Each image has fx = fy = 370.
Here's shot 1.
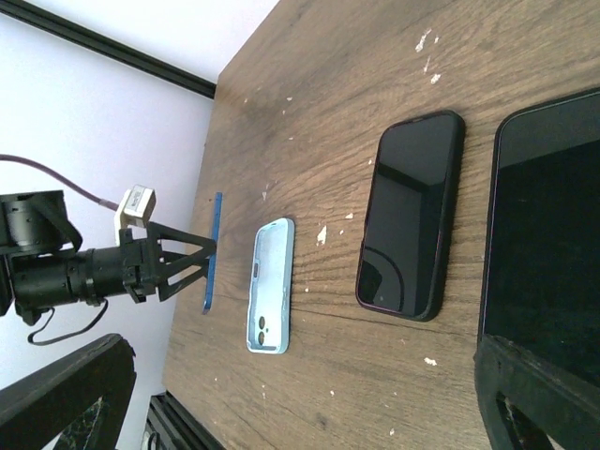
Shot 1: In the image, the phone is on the right.
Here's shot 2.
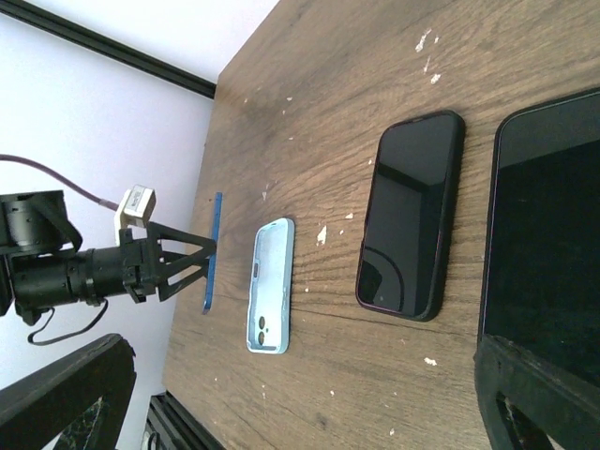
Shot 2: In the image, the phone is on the right.
